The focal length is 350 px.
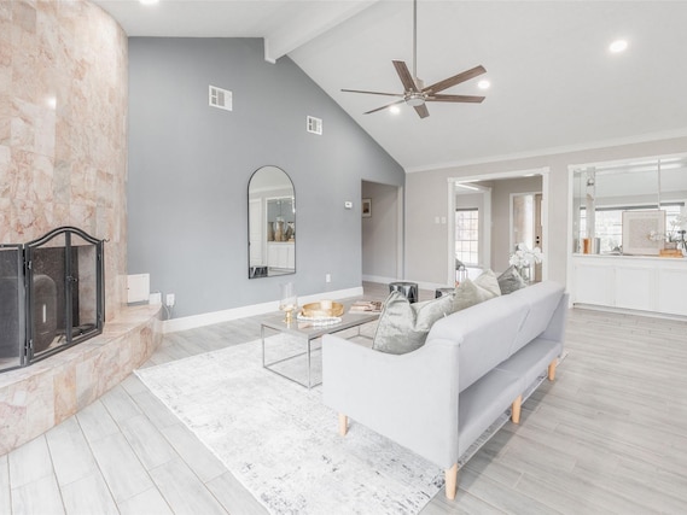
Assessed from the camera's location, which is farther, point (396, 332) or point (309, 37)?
point (309, 37)

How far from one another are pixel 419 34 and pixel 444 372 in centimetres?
432

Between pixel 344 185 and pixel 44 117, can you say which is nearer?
pixel 44 117

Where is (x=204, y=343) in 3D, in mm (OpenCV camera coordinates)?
(-1487, 921, 3845)

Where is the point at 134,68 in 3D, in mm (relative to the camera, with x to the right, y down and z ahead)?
(-2259, -2053, 3901)

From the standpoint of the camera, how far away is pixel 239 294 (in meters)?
4.93

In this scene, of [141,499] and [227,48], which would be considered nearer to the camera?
[141,499]

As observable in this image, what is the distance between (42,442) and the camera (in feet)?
6.72

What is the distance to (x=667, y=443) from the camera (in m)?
1.96

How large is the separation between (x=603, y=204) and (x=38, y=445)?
696 centimetres

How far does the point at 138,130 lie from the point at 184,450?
11.3 ft

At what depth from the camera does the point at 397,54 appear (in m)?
4.70

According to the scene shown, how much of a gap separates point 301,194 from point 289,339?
8.45ft

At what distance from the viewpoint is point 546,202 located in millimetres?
5823

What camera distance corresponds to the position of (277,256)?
17.6 ft

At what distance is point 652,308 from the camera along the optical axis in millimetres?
4806

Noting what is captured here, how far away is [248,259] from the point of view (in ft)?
16.4

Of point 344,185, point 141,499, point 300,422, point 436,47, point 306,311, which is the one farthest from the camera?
point 344,185

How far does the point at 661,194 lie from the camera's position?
4972 millimetres

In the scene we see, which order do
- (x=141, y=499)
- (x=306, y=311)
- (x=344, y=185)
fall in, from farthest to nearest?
1. (x=344, y=185)
2. (x=306, y=311)
3. (x=141, y=499)

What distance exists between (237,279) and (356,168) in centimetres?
308

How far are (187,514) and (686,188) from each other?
667 centimetres

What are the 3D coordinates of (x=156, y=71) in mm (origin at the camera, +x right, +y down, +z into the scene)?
(-2110, -2100, 4061)
